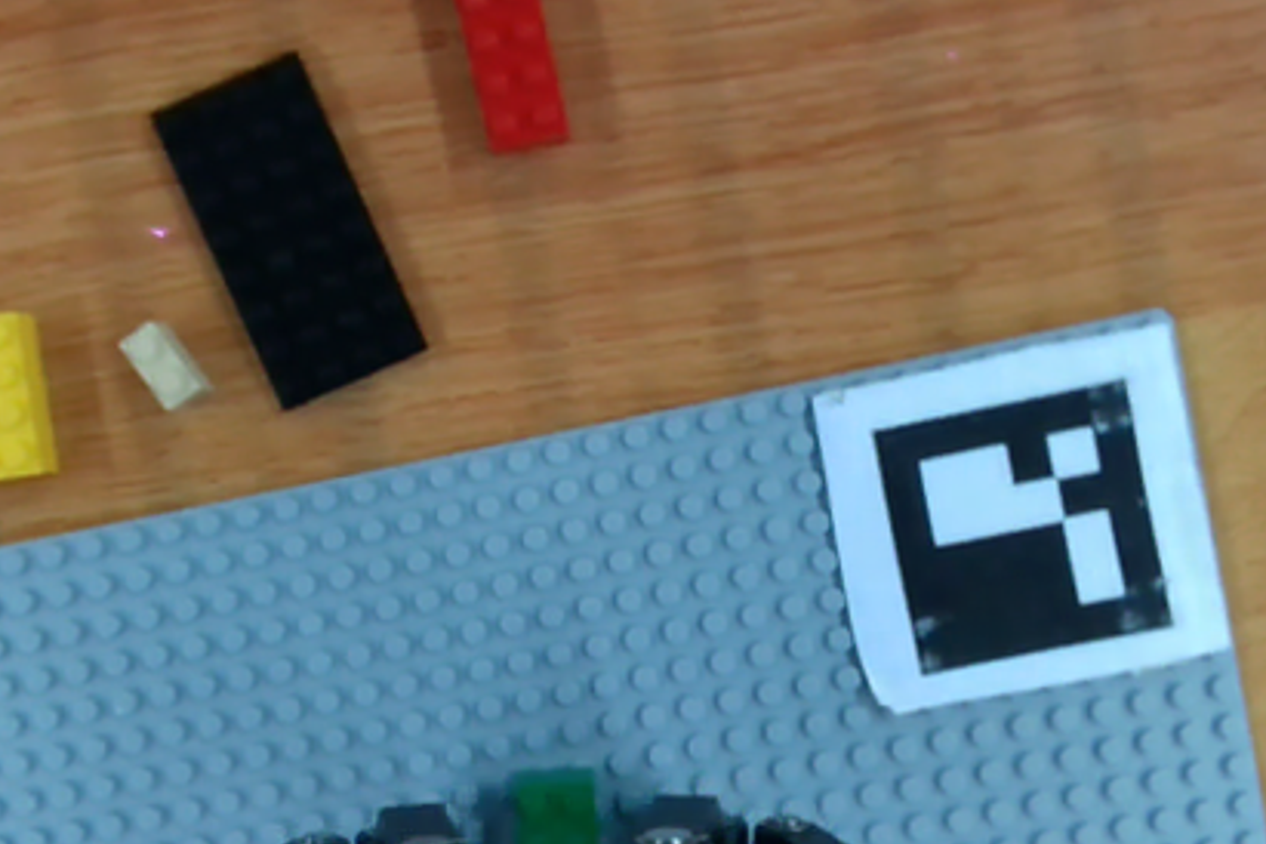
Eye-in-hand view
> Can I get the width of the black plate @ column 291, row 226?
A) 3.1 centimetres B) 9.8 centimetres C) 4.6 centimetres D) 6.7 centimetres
A) 3.1 centimetres
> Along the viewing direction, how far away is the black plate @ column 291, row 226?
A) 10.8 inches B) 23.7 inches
A) 10.8 inches
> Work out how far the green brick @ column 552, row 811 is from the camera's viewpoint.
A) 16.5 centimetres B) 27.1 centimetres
B) 27.1 centimetres
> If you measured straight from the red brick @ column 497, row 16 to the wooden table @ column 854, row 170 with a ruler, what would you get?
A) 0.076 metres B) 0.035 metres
A) 0.076 metres
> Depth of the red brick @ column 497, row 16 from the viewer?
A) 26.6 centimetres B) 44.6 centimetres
A) 26.6 centimetres
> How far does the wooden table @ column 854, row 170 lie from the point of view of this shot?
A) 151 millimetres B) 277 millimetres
B) 277 millimetres
